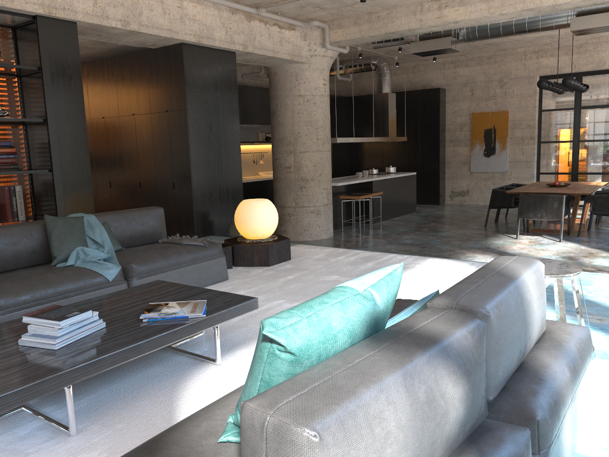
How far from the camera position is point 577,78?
12.2 meters

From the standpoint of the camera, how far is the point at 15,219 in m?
5.41

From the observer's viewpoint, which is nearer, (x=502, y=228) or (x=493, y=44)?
(x=502, y=228)

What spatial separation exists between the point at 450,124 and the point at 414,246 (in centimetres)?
648

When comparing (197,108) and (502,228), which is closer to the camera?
(197,108)

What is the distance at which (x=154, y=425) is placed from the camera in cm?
228

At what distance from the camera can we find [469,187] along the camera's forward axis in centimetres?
1380

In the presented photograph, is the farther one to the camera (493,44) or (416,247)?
(493,44)

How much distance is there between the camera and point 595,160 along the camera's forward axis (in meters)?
12.2

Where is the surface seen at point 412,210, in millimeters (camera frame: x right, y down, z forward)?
(2576, -419, 12584)

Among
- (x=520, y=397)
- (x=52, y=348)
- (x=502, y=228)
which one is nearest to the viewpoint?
(x=520, y=397)

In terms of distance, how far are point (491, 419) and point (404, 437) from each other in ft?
1.90

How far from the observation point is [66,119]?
5.54 metres

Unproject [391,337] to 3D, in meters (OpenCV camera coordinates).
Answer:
(0.23, 0.28, 1.38)

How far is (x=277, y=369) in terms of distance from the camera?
1.27m

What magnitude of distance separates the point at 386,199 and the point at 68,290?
28.3ft

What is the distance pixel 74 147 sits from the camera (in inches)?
222

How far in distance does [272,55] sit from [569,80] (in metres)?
4.86

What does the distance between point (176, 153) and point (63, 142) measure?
1.81m

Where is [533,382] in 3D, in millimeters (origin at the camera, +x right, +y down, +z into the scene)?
(764, 514, 1756)

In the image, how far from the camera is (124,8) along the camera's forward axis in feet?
19.4

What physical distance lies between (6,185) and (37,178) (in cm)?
31

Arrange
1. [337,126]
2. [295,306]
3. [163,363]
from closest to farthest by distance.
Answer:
[295,306]
[163,363]
[337,126]
